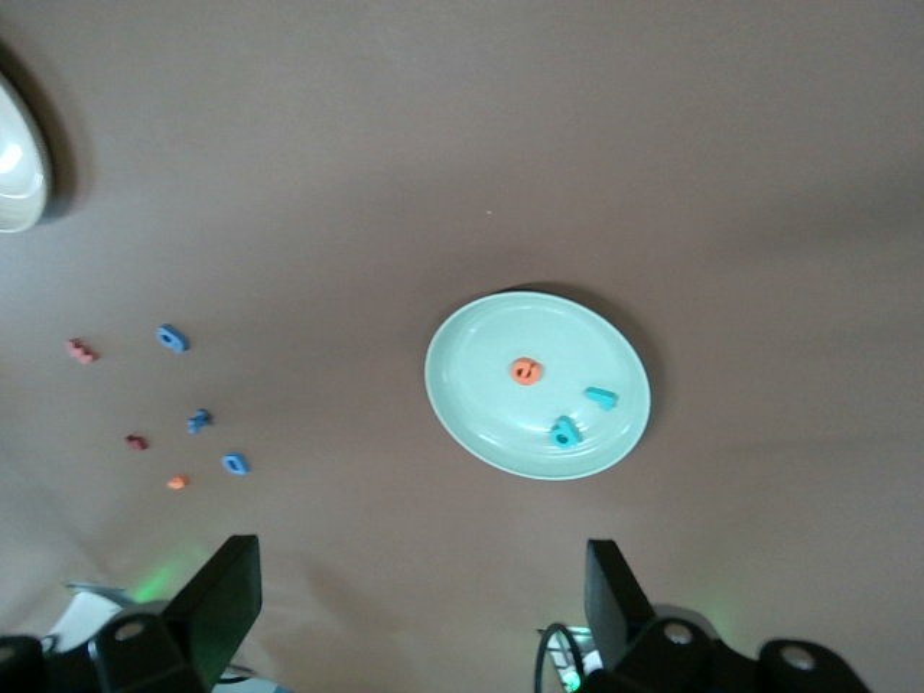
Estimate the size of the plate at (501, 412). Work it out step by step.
True size ~ 19.6 cm
Edge pixels: (430, 350), (646, 422)
Size in pixels = sqrt((646 - 430)**2 + (422 - 350)**2) = 228 px
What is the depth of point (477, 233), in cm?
45.0
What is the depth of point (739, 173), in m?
0.368
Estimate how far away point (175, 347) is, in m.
0.632
